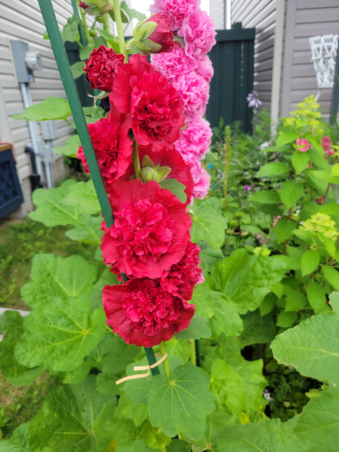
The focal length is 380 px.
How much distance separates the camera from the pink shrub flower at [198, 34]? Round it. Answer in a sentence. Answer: The estimated depth of the pink shrub flower at [198, 34] from the camera is 71 centimetres.
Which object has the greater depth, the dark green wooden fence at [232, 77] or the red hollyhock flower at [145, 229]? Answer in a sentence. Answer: Between the dark green wooden fence at [232, 77] and the red hollyhock flower at [145, 229], the greater distance from the camera belongs to the dark green wooden fence.
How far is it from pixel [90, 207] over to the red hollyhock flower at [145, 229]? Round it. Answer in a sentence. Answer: Measured point to point, pixel [90, 207] and the red hollyhock flower at [145, 229] are 31 centimetres apart.
